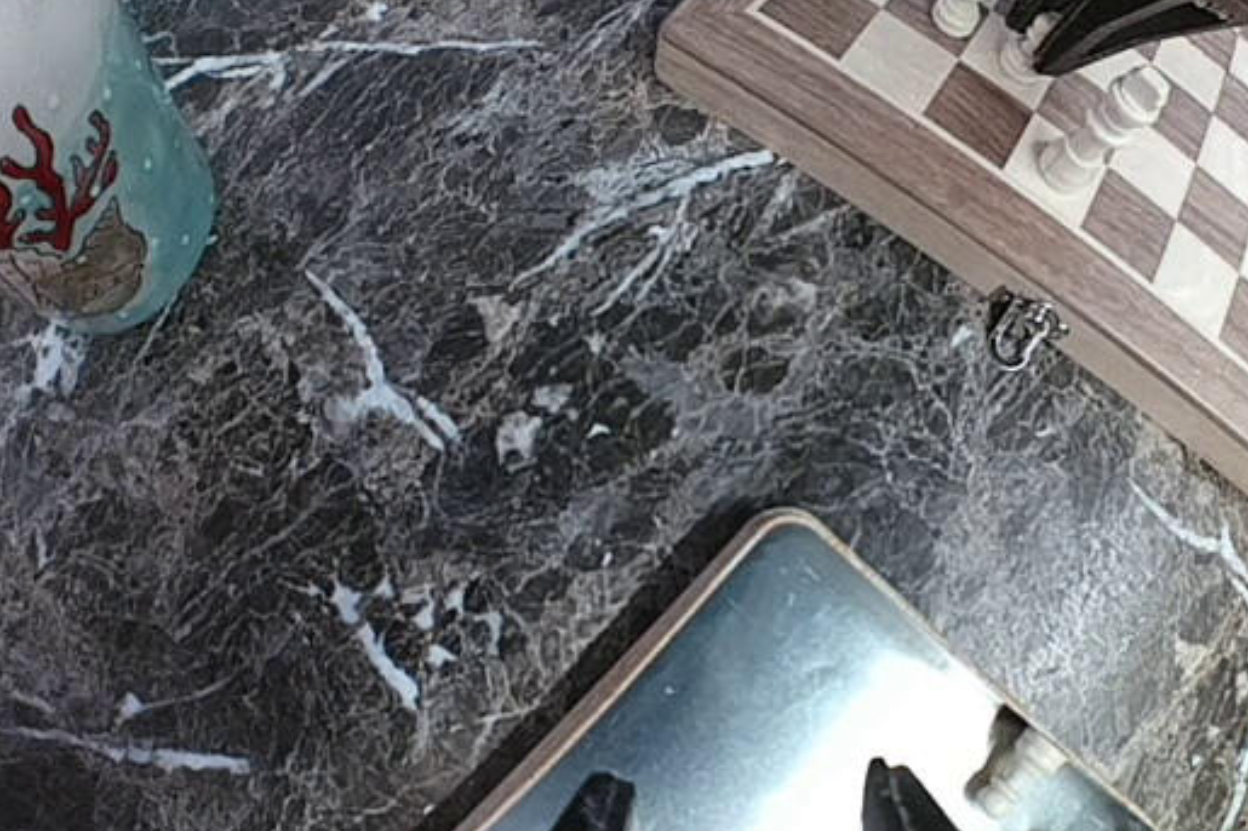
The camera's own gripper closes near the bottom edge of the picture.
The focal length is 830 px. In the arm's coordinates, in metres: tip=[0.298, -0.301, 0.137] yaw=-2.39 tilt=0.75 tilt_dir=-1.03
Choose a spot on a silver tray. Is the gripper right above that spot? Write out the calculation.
Silver tray: pixel (754, 725)
Spot straight below the gripper: (665, 711)
Error right in the picture ≈ 0.024 m
Error up in the picture ≈ -0.005 m
Picture right, in the arm's axes = (cos(yaw), sin(yaw)) = (cos(-2.39), sin(-2.39)) = (-0.731, -0.683)
Picture up, in the arm's axes = (-sin(yaw), cos(yaw)) = (0.683, -0.731)
Move = error right * picture right + error up * picture up = 0.024 * (-0.731, -0.683) + (-0.005) * (0.683, -0.731) = (-0.021, -0.013) m
New position = tip + move = (0.298, -0.301) + (-0.021, -0.013) = (0.277, -0.314) m
Distance to move = sqrt((-0.021)^2 + (-0.013)^2) = 0.025 m
Lined up (within 0.02 m)? 0.025 >= 0.02, so no
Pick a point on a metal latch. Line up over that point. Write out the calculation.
Metal latch: pixel (1023, 330)
Spot straight below the gripper: (665, 711)
Error right in the picture ≈ 0.114 m
Error up in the picture ≈ 0.110 m
Picture right, in the arm's axes = (cos(yaw), sin(yaw)) = (cos(-2.39), sin(-2.39)) = (-0.731, -0.683)
Picture up, in the arm's axes = (-sin(yaw), cos(yaw)) = (0.683, -0.731)
Move = error right * picture right + error up * picture up = 0.114 * (-0.731, -0.683) + 0.110 * (0.683, -0.731) = (-0.008, -0.158) m
New position = tip + move = (0.298, -0.301) + (-0.008, -0.158) = (0.290, -0.459) m
Distance to move = sqrt((-0.008)^2 + (-0.158)^2) = 0.158 m
Lined up already (within 0.02 m)? 0.158 >= 0.02, so no
